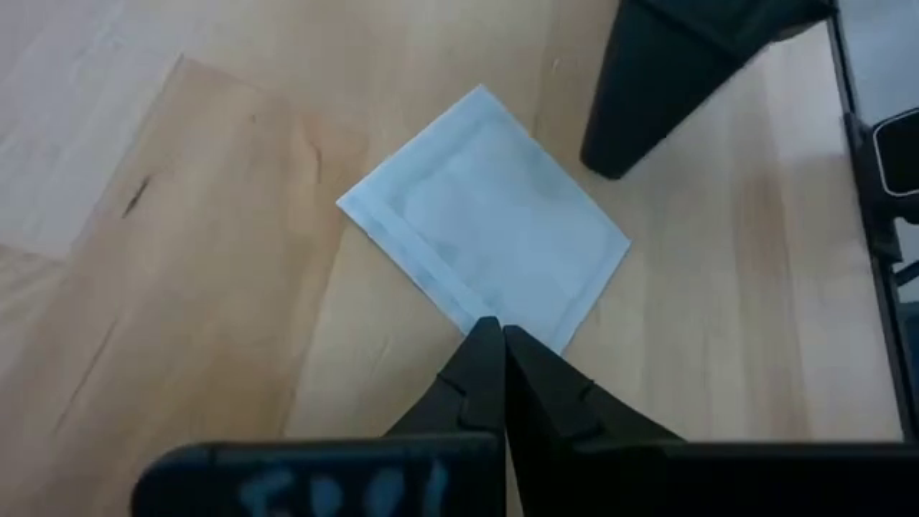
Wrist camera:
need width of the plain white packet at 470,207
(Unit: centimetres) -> 6.4 cm.
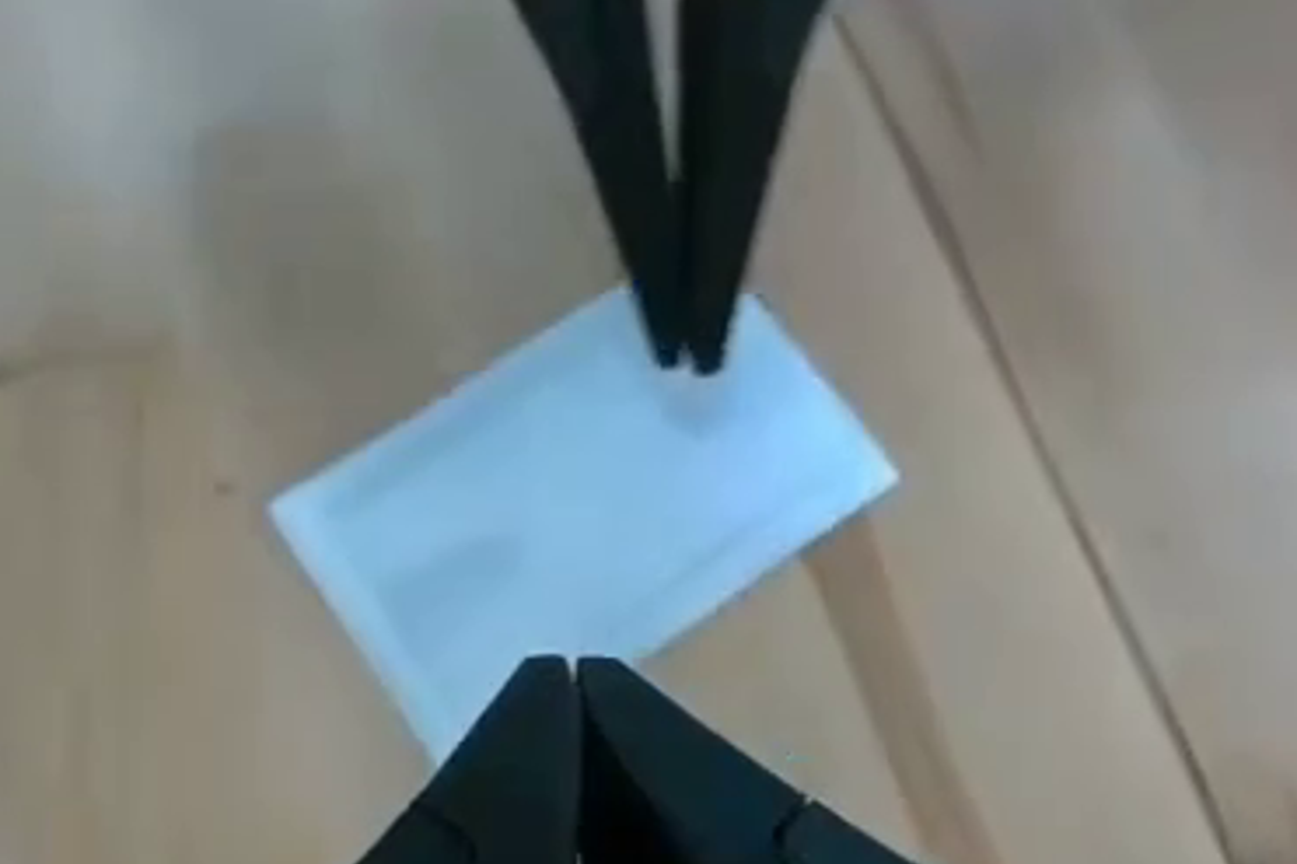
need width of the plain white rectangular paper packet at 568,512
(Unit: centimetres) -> 5.4 cm.
